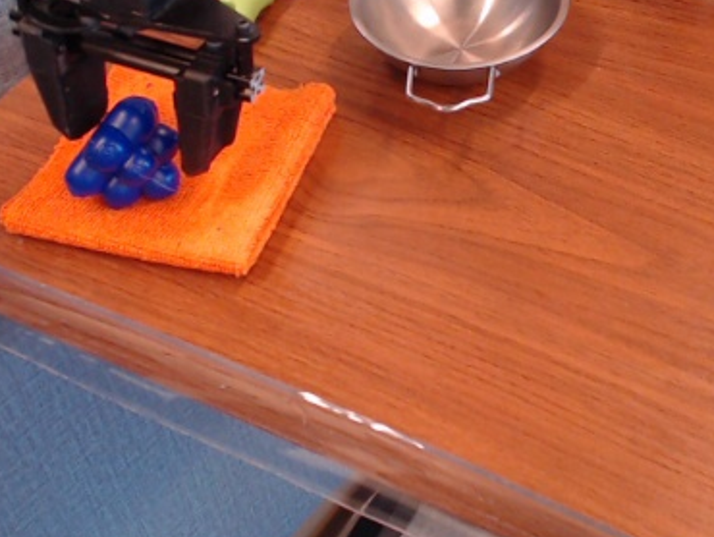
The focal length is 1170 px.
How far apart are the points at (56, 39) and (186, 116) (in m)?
0.058
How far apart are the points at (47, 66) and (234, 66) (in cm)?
7.6
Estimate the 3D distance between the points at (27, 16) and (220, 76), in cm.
8.0
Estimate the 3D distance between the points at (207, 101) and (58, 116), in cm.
7.4
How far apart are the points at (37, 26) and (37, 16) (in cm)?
0.6
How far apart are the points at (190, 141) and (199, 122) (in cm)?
1.2
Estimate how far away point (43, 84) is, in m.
0.449
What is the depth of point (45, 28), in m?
0.437
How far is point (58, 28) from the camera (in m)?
0.441
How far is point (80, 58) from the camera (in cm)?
46.2
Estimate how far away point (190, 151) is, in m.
0.445
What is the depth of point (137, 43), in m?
0.438
